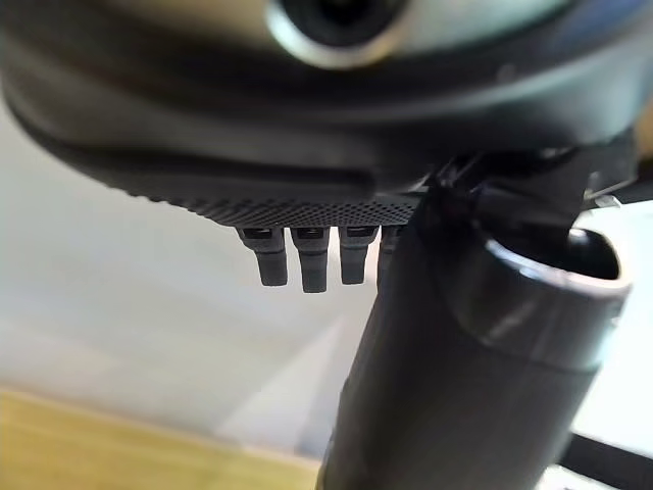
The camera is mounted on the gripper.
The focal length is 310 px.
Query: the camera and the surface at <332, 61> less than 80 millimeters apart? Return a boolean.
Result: true
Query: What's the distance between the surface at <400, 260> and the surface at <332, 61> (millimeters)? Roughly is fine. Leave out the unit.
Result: 38
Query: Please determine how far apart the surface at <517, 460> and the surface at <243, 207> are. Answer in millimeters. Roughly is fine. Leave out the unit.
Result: 82
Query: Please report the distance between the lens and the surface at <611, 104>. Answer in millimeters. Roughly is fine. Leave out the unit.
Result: 46
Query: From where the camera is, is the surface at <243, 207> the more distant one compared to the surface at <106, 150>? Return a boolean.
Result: true
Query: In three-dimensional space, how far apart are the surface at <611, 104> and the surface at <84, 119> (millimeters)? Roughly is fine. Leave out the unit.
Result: 84
